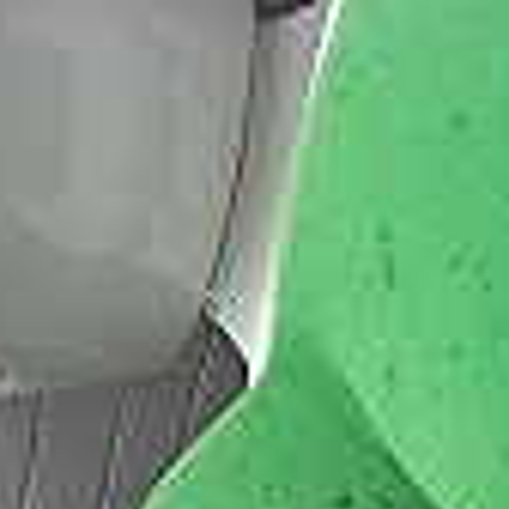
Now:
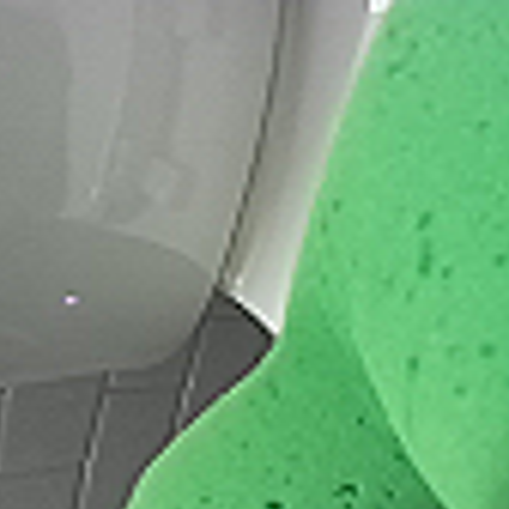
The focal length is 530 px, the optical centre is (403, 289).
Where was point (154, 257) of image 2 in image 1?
[153, 286]
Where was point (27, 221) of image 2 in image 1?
[48, 263]
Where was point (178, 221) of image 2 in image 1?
[172, 257]
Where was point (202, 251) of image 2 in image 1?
[192, 280]
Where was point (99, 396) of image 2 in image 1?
[124, 385]
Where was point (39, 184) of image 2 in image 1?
[57, 235]
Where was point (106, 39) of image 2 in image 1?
[107, 119]
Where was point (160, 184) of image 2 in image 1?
[156, 229]
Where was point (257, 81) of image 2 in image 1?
[238, 141]
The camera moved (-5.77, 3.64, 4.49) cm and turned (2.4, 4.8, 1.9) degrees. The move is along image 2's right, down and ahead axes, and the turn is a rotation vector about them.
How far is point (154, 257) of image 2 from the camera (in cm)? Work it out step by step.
In image 1: (153, 286)
Lens distortion: small
With the camera's turn undone = (153, 286) rotated by (-2.4, -4.8, -1.9) degrees = (96, 318)
Parallax in y = 318 - 257 = 61 px
Pixels from centre = 318 - 289 = 29 px
Depth = (focal length * move down - pixels from centre * move ahead) / parallax = (530 * 3.64 - 29 * 4.49) / 61 = (1929.2 - 130.21) / 61 = 1798.99 / 61 = 29.5 cm
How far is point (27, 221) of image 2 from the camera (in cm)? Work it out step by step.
In image 1: (48, 263)
Lens distortion: small
With the camera's turn undone = (48, 263) rotated by (-2.4, -4.8, -1.9) degrees = (-20, 298)
Parallax in y = 298 - 221 = 77 px
Pixels from centre = 298 - 289 = 9 px
Depth = (focal length * move down - pixels from centre * move ahead) / parallax = (530 * 3.64 - 9 * 4.49) / 77 = (1929.2 - 40.41) / 77 = 1888.79 / 77 = 24.5 cm
